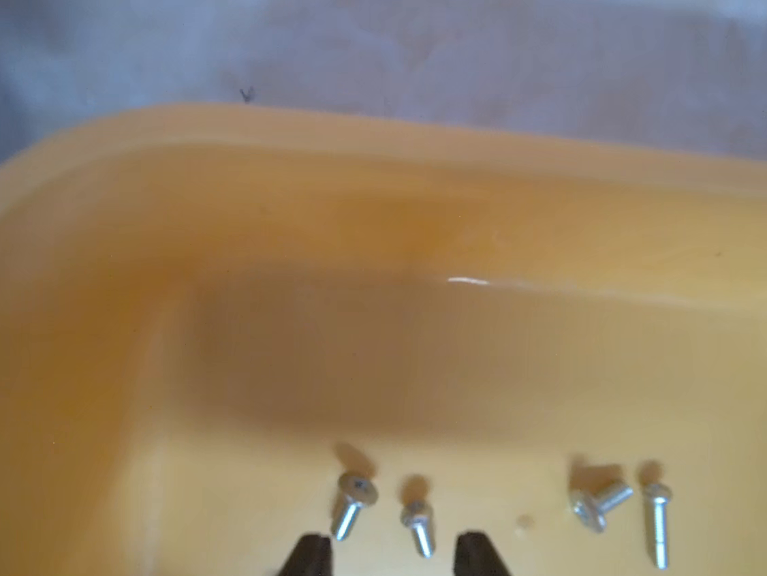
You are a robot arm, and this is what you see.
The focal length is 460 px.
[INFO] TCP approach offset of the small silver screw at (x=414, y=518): 27mm
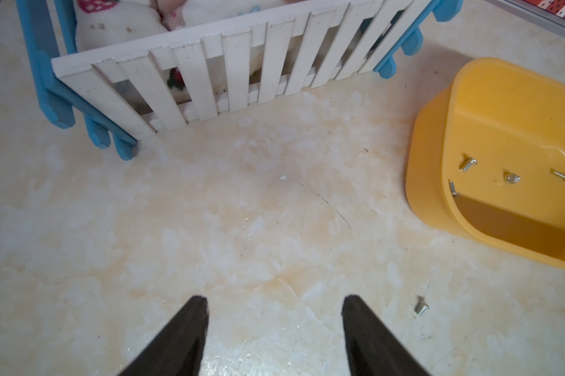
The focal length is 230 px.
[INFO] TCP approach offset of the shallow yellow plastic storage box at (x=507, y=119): 207mm
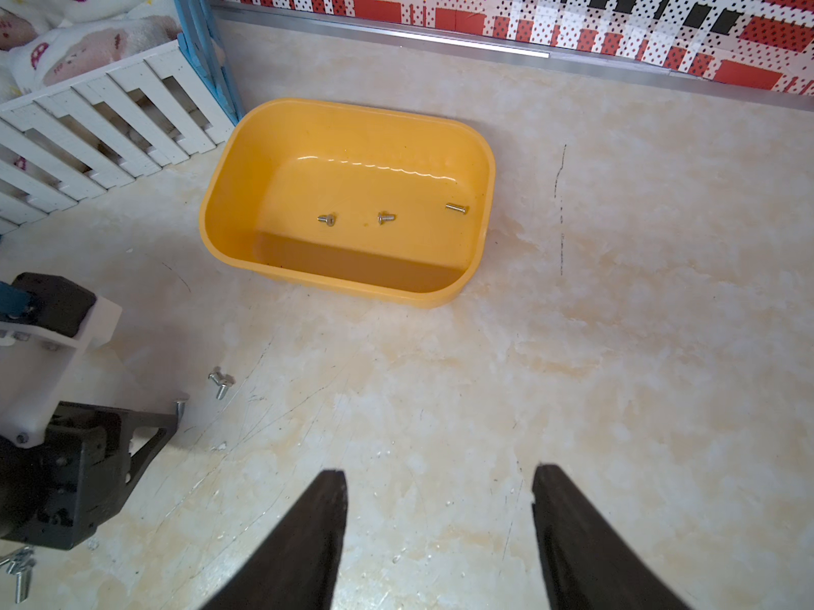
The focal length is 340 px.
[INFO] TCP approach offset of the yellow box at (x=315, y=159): 337mm
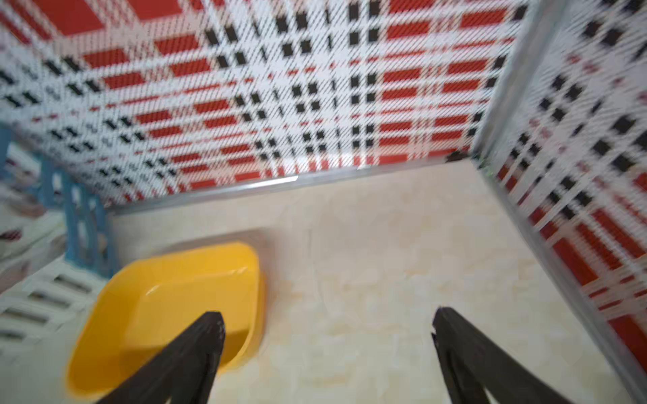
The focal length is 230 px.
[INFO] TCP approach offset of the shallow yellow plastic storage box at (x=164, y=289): 225mm
